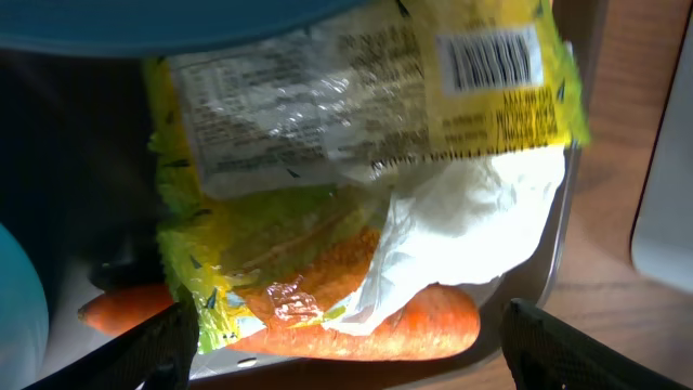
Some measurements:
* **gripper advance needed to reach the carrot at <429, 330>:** 0.019 m.
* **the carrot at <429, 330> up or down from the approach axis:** Down.
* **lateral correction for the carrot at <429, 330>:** Right.
